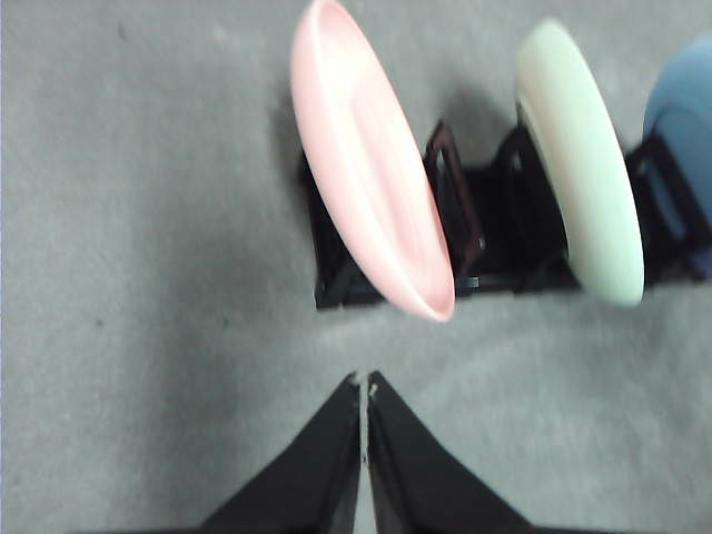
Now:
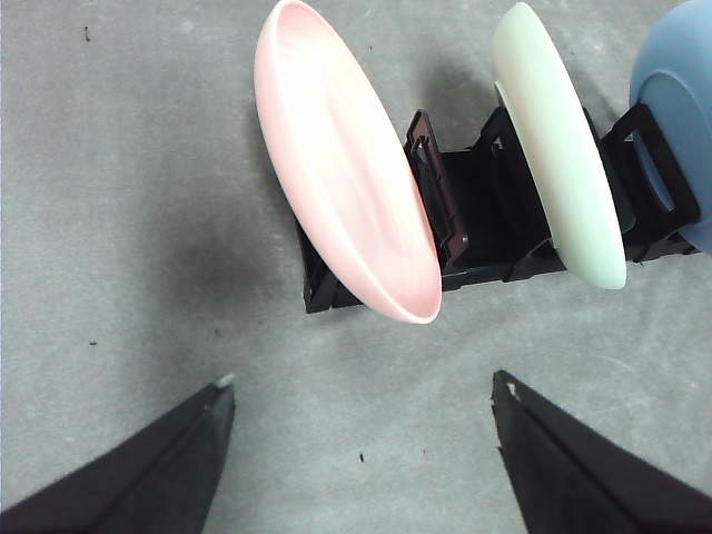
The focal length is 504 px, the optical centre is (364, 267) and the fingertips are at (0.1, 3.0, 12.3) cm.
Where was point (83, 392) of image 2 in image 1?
[85, 370]
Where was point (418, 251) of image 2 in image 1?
[432, 256]
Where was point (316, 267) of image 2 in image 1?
[329, 266]
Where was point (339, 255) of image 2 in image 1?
[367, 246]
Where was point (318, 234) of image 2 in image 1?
[347, 224]
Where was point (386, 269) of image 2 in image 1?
[406, 266]
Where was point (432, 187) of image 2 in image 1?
[449, 196]
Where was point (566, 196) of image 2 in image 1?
[588, 203]
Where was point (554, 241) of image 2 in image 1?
[571, 254]
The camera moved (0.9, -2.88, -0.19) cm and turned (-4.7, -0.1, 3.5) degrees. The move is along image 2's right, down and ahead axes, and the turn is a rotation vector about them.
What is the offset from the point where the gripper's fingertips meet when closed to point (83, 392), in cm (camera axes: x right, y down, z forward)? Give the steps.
Match in image 1: (85, 370)
Lens distortion: small
Without the rotation = (85, 370) rotated by (4.7, 0.1, -3.5) degrees = (96, 344)
Disparity in y = 344 - 392 = -48 px
Pixels from centre = 344 - 267 = 77 px
Depth = (focal length × move down - pixels from centre × move ahead) / disparity = (504 × (-2.88) - 77 × (-0.19)) / (-48) = (-1451.52 - (-14.63)) / (-48) = -1436.89 / (-48) = 29.9 cm
Right of the camera = (x - centre x) × depth / focal length = (83 - 364) × 29.9 / 504 = -16.7 cm
Down from the camera = (y - centre y) × depth / focal length = (392 - 267) × 29.9 / 504 = 7.4 cm
Offset = (right, down, depth) - fingertips = (-16.7, 7.4, 29.9) - (0.1, 3.0, 12.3) = (-16.8, 4.4, 17.6) cm
Between the fingers? no
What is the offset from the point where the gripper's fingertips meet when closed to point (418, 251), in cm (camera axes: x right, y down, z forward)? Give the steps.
Match in image 1: (432, 256)
Lens distortion: small
Without the rotation = (432, 256) rotated by (4.7, 0.1, -3.5) degrees = (431, 210)
Disparity in y = 210 - 251 = -41 px
Pixels from centre = 210 - 267 = -57 px
Depth = (focal length × move down - pixels from centre × move ahead) / disparity = (504 × (-2.88) - (-57) × (-0.19)) / (-41) = (-1451.52 - 10.83) / (-41) = -1462.35 / (-41) = 35.7 cm
Right of the camera = (x - centre x) × depth / focal length = (418 - 364) × 35.7 / 504 = 3.8 cm
Down from the camera = (y - centre y) × depth / focal length = (251 - 267) × 35.7 / 504 = -1.1 cm
Offset = (right, down, depth) - fingertips = (3.8, -1.1, 35.7) - (0.1, 3.0, 12.3) = (3.7, -4.1, 23.4) cm
Between the fingers? no
